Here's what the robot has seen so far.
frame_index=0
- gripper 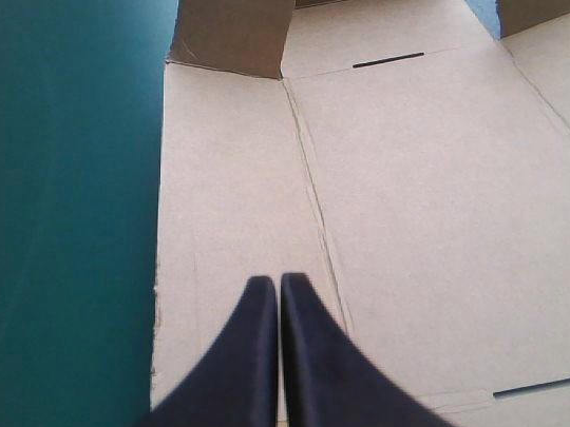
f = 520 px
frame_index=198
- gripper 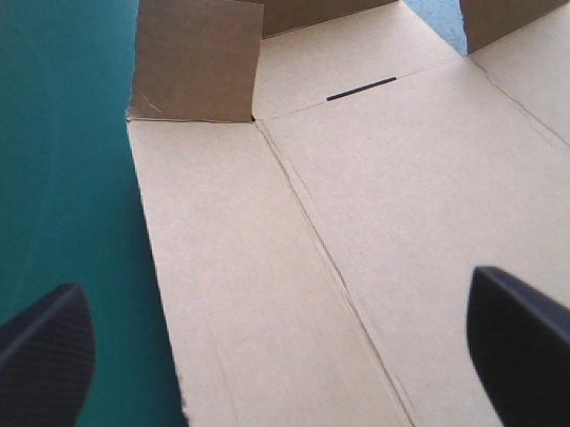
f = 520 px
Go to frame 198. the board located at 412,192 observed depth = 13 inches
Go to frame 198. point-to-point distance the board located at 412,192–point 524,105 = 5 inches
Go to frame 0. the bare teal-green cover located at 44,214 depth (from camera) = 14 inches
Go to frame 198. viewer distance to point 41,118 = 17 inches
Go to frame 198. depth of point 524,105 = 15 inches
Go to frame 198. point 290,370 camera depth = 10 inches
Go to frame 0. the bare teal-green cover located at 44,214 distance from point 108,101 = 5 inches
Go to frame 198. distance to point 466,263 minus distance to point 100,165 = -4 inches
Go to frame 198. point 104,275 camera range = 13 inches
